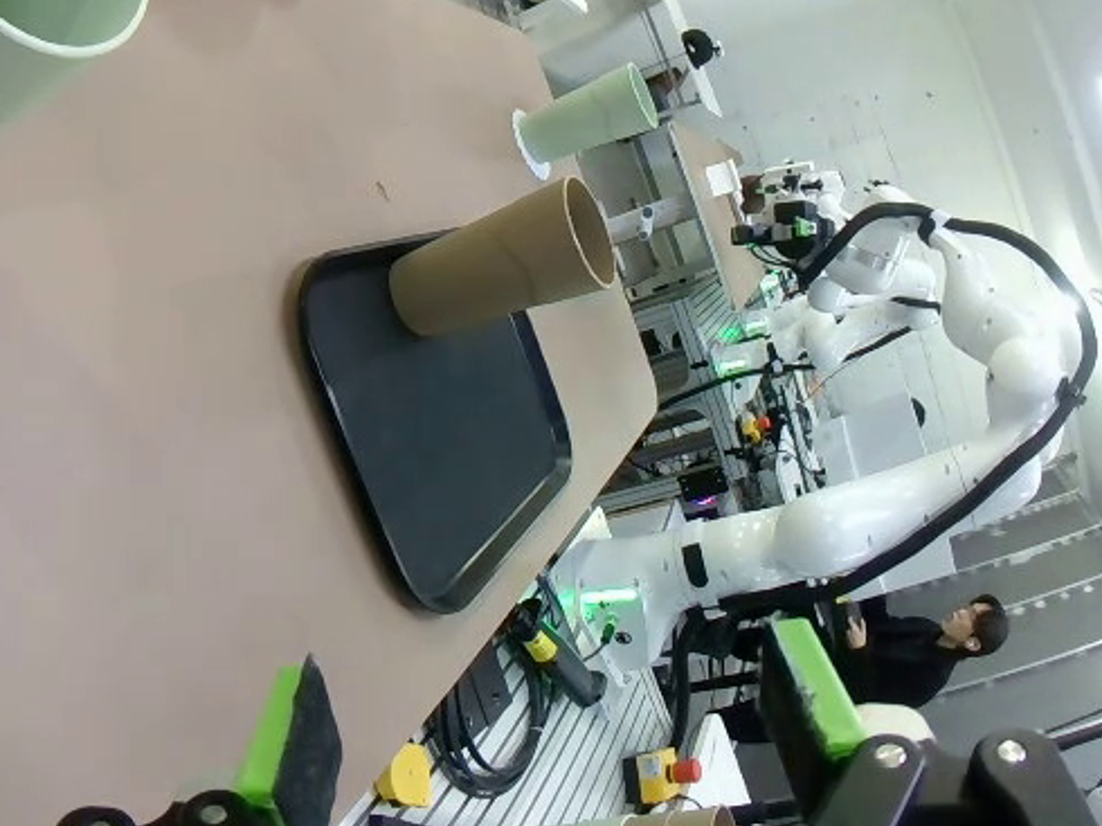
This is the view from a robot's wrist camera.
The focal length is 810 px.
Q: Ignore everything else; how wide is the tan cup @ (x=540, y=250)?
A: Roughly 2.8 inches
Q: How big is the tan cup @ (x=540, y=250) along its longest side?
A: Roughly 6.7 inches
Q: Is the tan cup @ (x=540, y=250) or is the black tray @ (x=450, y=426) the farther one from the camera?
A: The black tray
